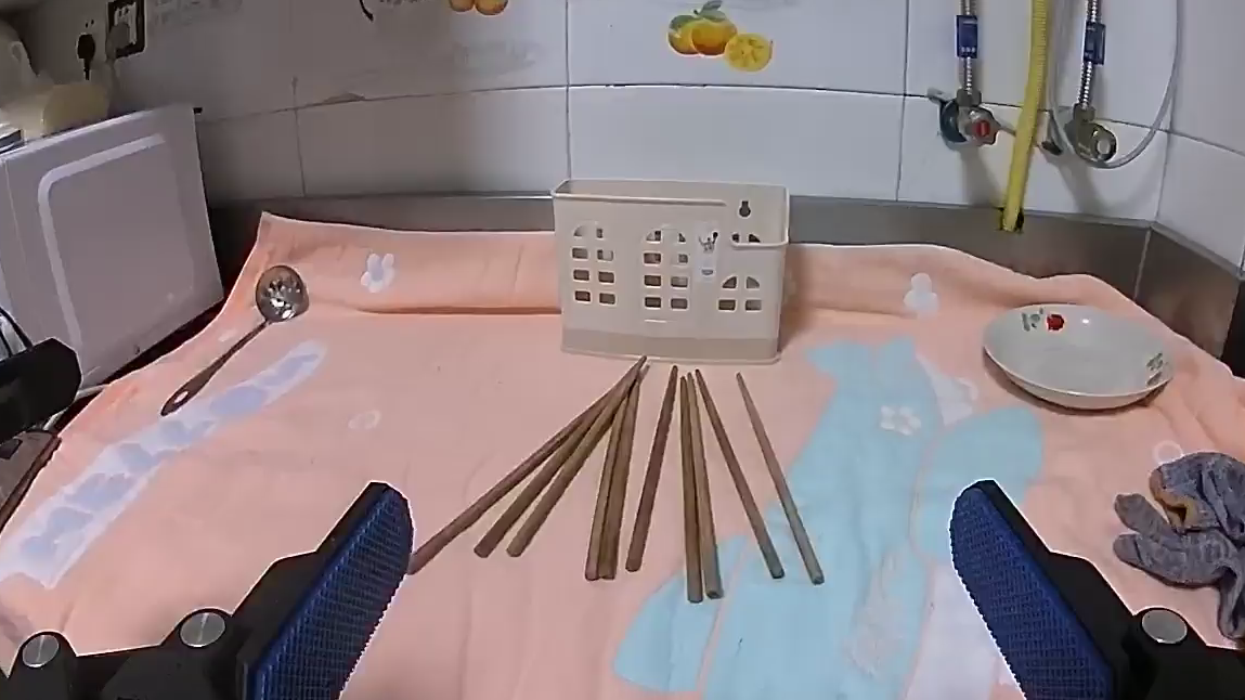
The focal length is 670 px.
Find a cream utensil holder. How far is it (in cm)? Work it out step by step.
Pixel: (670, 270)
Endpoints: (557, 271), (786, 274)
Apparent size = sqrt((786 - 557)^2 + (274 - 271)^2) = 229 px
Physical size: about 19.1 cm
Distance = focal length * physical size / apparent size = 670 * 19.1 / 229 = 55.9 cm
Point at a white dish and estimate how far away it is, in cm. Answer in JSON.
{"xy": [1076, 362], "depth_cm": 53.0}
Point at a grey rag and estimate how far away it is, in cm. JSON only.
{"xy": [1220, 525], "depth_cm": 29.2}
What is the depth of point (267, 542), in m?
0.330
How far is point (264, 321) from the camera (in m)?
0.634
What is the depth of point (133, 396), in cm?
46.6
